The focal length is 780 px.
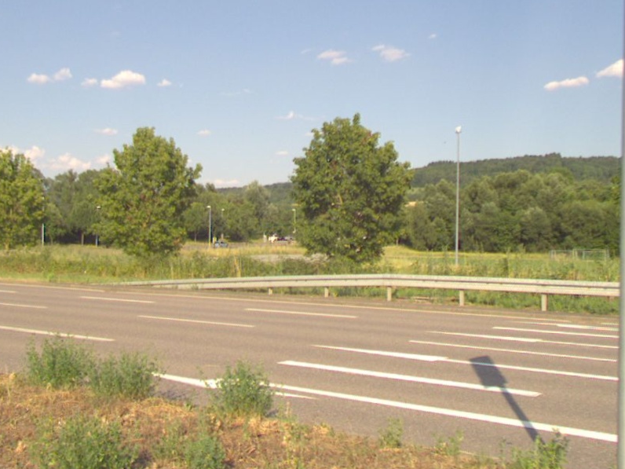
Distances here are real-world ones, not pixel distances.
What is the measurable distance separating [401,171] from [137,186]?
16.4 metres

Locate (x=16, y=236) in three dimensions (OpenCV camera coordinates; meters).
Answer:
(-22.00, 0.16, 56.18)

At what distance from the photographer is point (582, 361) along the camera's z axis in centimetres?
1079

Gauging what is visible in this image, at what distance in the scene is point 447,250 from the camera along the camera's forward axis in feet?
81.2

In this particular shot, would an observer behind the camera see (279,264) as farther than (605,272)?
Yes

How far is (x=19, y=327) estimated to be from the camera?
1311 cm

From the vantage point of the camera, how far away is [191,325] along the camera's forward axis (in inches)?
571

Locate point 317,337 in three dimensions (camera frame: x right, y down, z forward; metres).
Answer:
(0.06, 1.65, 13.07)

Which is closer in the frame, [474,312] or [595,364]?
[595,364]

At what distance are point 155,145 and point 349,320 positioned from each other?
31.9 meters

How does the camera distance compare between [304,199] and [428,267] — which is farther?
[304,199]

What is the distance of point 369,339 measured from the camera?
42.5ft

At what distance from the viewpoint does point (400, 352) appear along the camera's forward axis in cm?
1124

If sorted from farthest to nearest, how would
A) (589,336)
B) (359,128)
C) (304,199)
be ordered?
(359,128) → (304,199) → (589,336)

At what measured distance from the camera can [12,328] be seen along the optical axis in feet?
41.7

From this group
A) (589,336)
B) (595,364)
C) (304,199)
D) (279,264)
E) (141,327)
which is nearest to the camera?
(595,364)

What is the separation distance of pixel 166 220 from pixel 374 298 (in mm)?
29065

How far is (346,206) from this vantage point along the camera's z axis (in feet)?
122

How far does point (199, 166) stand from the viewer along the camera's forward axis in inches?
1871

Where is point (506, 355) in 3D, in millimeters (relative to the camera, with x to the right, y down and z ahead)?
(2644, 1621, 11214)

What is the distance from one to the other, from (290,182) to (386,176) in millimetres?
4611

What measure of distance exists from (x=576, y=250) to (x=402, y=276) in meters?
5.34

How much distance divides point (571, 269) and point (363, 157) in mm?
17937
